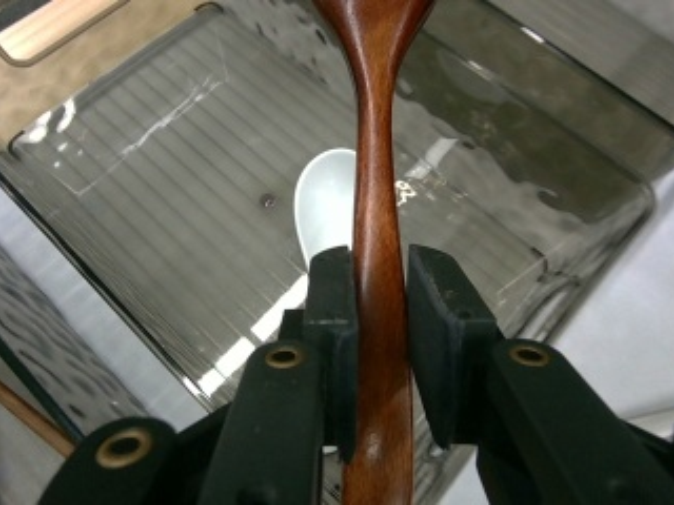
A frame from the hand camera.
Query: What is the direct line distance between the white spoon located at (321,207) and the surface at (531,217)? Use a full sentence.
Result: The surface at (531,217) lies at a distance from the white spoon located at (321,207) of about 11 centimetres.
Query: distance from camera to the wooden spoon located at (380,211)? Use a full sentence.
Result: The distance between the lens and the wooden spoon located at (380,211) is 10 centimetres.
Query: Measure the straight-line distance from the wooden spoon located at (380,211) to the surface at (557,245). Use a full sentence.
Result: The vector from the wooden spoon located at (380,211) to the surface at (557,245) has a length of 17 centimetres.
